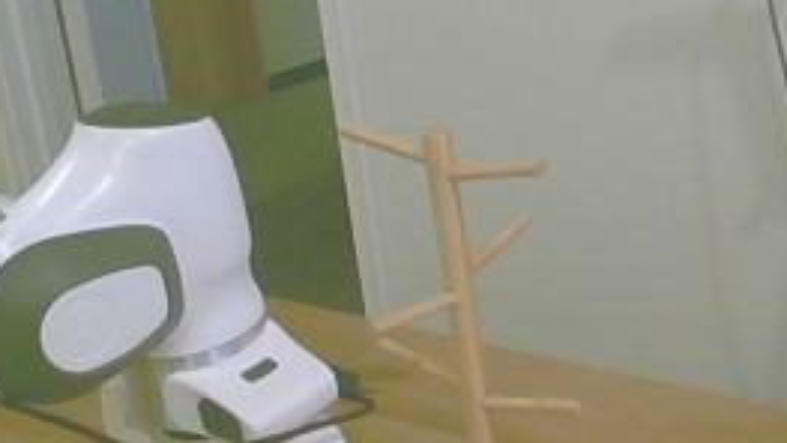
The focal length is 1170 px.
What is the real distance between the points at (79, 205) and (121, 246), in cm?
3.0
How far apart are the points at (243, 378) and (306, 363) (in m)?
0.037
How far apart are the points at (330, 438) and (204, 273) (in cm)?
11.5
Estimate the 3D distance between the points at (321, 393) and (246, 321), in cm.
5.8
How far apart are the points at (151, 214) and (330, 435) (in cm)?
15.9
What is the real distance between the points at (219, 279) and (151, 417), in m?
0.093
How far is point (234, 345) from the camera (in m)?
0.647
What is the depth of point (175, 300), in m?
0.601
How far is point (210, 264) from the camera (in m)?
0.628
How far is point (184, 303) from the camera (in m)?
0.610
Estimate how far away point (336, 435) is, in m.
0.648
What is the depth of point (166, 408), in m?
0.648
